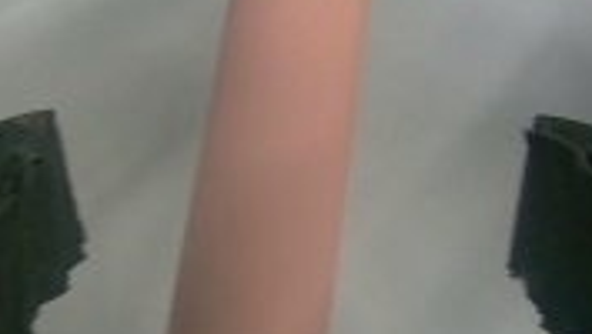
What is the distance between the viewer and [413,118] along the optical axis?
262 millimetres

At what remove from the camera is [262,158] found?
0.452 ft

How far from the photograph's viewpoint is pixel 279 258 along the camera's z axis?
0.14m

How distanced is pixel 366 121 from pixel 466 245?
0.06 meters

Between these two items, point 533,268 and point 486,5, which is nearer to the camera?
point 533,268

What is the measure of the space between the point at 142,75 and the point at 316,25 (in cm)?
12.3

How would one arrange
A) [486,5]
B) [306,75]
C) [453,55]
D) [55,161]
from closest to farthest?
[55,161] → [306,75] → [453,55] → [486,5]

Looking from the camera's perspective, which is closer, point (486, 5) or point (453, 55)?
point (453, 55)

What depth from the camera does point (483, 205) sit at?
0.24m

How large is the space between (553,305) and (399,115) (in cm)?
16.5

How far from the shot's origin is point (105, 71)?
0.25 meters

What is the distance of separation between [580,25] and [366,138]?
132 millimetres

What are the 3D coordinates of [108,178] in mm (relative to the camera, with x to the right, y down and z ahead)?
(-57, 4, 216)

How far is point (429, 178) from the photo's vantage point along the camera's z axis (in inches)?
9.64

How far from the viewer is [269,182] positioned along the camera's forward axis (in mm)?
138

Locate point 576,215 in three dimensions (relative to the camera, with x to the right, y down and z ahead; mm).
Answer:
(35, 6, 95)

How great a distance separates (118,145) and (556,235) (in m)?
0.16

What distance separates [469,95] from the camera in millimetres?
278

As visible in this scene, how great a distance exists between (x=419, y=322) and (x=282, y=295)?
80 millimetres

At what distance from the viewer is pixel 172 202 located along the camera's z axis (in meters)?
0.22

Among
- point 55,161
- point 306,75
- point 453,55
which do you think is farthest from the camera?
point 453,55

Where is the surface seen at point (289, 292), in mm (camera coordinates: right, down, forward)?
(-2, 24, 139)
